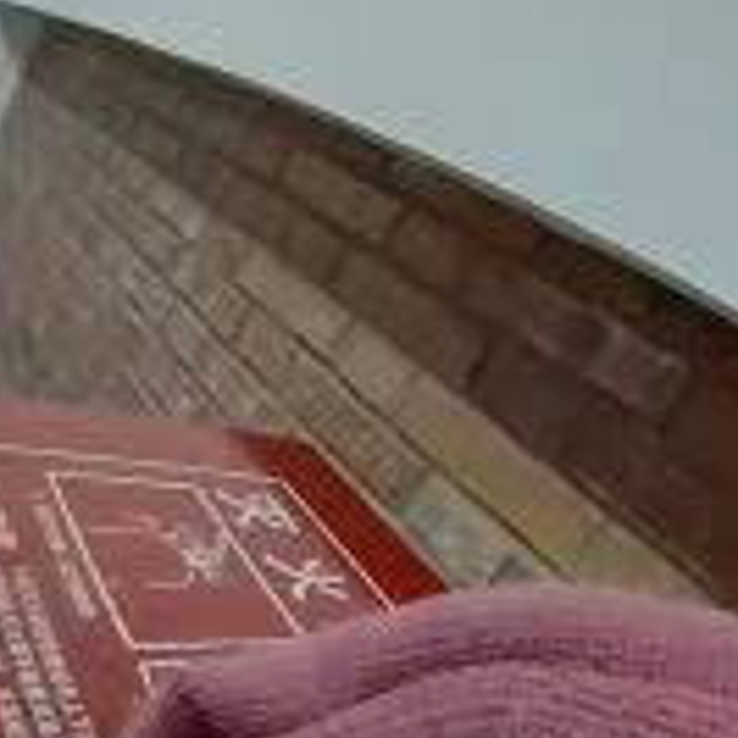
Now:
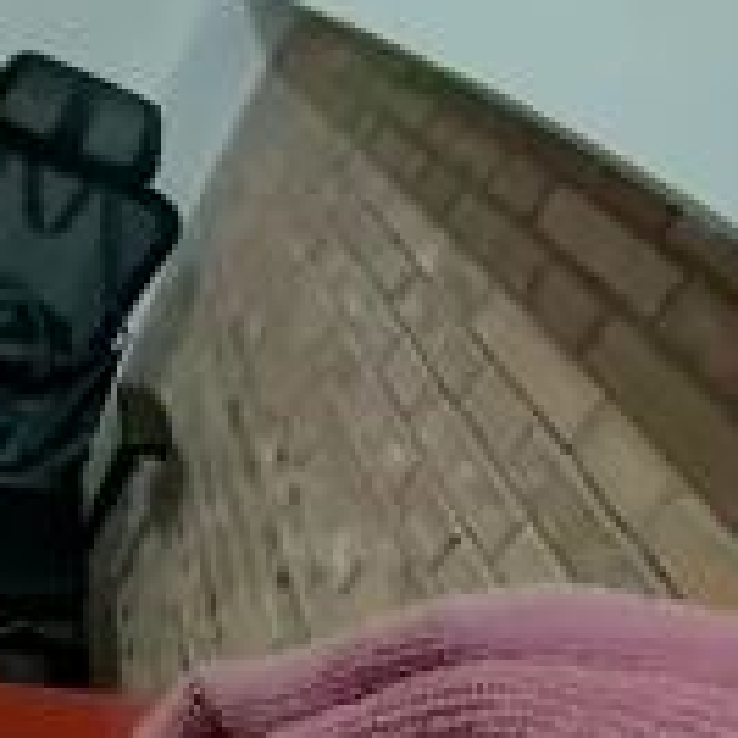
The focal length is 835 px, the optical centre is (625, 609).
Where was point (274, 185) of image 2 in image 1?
[42, 188]
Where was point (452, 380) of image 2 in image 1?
[225, 329]
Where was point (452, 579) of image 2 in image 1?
[253, 508]
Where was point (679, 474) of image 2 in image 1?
[415, 362]
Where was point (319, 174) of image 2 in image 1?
[83, 171]
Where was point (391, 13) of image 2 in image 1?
[138, 16]
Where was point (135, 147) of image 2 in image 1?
out of view
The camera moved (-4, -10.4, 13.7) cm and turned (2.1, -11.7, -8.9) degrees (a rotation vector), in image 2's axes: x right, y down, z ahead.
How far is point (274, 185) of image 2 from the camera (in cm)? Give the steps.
Match in image 1: (42, 188)
Lens distortion: too large to triangulate
Estimated depth ≈ 130.0 cm
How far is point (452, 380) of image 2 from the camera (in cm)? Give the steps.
Match in image 1: (225, 329)
Lens distortion: too large to triangulate
Estimated depth ≈ 78.0 cm
